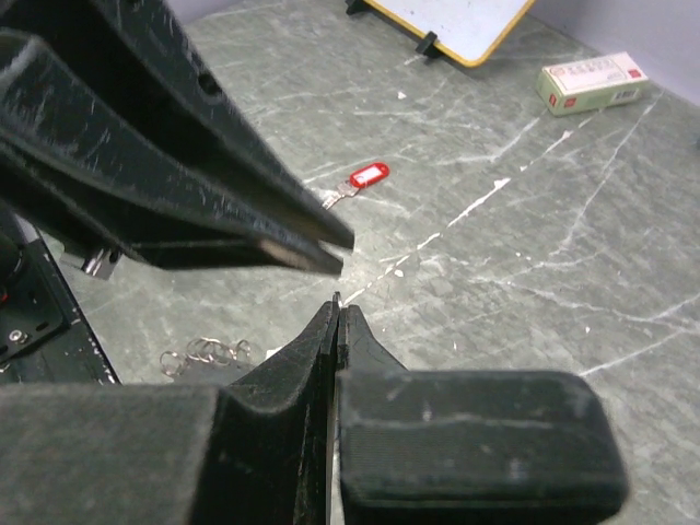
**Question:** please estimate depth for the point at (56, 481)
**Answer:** 2.9 centimeters

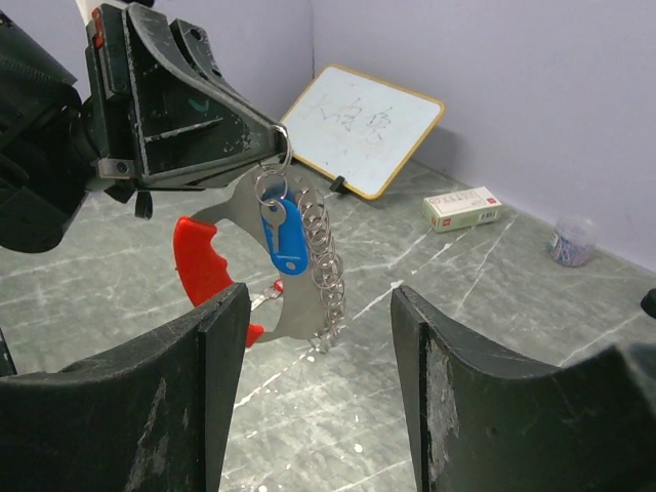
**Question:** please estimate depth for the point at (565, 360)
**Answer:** 46.6 centimeters

